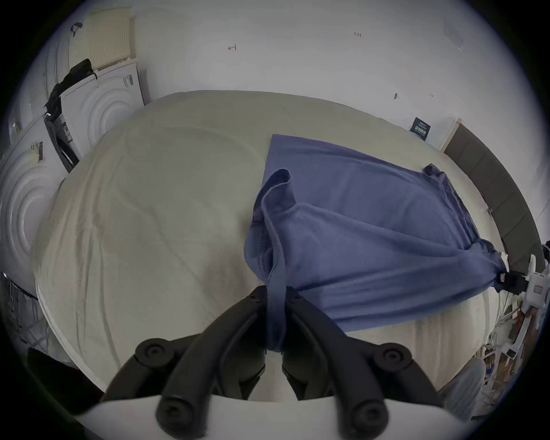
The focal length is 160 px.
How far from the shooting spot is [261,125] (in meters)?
0.359

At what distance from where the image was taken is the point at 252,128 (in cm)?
34.2

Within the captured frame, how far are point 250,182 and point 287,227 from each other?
0.310ft

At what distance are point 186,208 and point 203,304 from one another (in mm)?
128

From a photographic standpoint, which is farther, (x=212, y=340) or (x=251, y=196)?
(x=251, y=196)

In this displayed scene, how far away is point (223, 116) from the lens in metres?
0.387

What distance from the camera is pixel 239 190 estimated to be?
22.4 cm

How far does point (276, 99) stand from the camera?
1.854 ft

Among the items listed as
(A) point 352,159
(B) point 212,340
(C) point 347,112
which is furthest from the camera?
(C) point 347,112

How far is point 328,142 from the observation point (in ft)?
1.114

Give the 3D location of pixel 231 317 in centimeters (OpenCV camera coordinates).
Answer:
(-2.1, 4.6, 6.6)

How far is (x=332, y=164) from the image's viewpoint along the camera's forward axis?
0.878ft

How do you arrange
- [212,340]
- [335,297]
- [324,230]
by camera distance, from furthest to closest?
1. [324,230]
2. [335,297]
3. [212,340]

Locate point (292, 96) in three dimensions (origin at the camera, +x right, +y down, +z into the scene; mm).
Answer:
(84, -610, 648)

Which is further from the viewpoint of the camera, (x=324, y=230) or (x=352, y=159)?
(x=352, y=159)

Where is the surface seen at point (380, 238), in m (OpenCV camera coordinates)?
(0.144, 0.025, 0.194)

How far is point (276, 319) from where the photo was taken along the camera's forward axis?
0.078 m

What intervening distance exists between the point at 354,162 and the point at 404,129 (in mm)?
936

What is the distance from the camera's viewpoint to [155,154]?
0.269 meters

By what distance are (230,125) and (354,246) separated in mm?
376

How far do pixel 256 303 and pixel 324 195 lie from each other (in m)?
0.187

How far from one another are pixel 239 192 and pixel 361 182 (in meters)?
0.202
